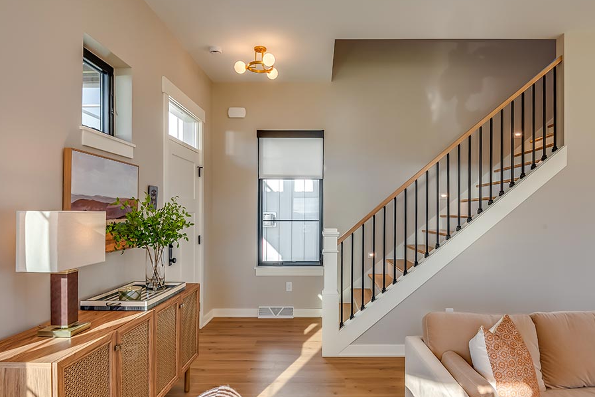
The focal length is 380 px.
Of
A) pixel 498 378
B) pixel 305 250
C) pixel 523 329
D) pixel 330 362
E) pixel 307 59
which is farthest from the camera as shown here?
pixel 305 250

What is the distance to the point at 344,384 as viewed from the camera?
9.68 feet

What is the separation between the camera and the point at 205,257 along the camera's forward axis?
4.59 m

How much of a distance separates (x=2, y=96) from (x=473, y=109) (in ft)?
15.0

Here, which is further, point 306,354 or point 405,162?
point 405,162

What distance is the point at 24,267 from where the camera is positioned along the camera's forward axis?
1580mm

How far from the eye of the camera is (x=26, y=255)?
1.58 m

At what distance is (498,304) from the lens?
346cm

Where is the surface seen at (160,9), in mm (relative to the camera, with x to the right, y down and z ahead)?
(-1083, -1498, 3081)

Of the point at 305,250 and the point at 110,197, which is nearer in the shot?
the point at 110,197

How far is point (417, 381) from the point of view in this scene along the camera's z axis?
6.96ft

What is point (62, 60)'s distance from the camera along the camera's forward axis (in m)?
2.04

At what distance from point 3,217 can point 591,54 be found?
4558mm

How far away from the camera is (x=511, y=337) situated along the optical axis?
1943 millimetres

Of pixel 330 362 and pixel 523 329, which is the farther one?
pixel 330 362

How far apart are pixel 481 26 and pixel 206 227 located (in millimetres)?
3546

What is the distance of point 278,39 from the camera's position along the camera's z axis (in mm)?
3597

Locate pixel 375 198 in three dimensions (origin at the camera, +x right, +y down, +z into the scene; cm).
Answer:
(96, 0, 470)

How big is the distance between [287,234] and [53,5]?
3412 millimetres

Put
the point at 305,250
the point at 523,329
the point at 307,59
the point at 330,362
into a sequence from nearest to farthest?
1. the point at 523,329
2. the point at 330,362
3. the point at 307,59
4. the point at 305,250

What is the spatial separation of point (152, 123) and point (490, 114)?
291cm

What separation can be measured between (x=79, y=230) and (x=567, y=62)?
13.4ft

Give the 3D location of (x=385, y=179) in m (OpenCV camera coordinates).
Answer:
(1.08, -0.23, 4.70)
